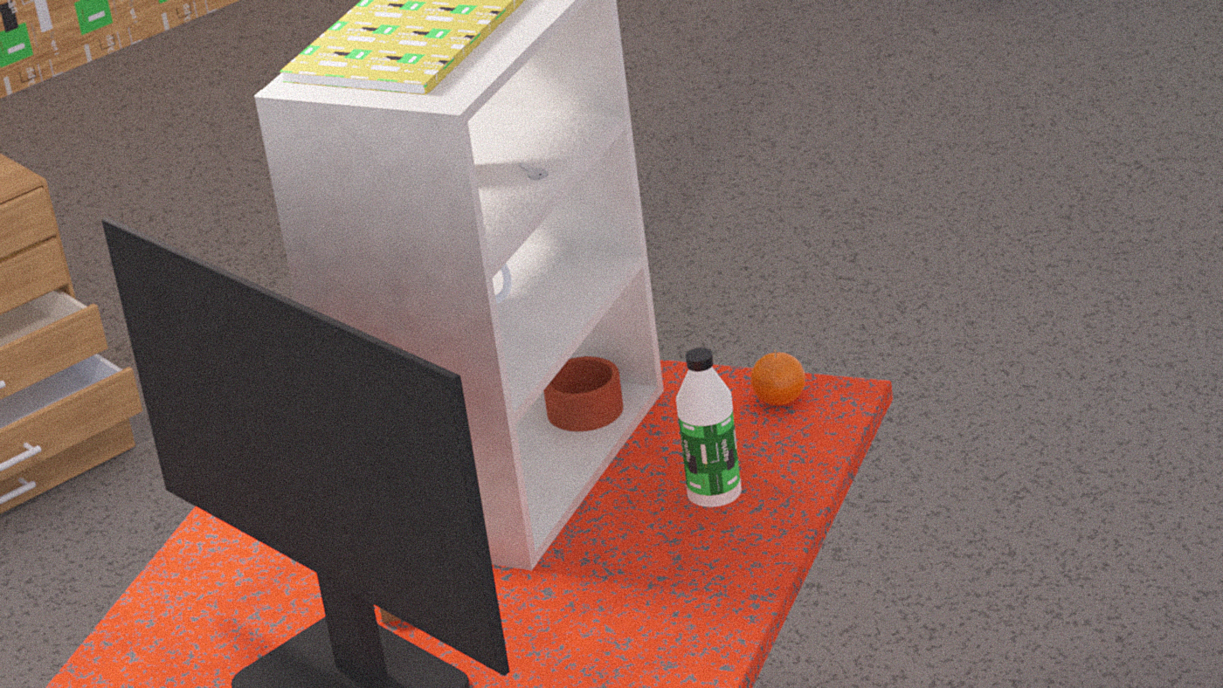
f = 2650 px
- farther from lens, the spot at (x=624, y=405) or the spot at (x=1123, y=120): the spot at (x=1123, y=120)
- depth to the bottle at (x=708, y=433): 294 cm
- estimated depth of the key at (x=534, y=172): 291 cm
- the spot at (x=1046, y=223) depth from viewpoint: 504 cm
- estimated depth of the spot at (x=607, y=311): 316 cm
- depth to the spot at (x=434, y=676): 276 cm
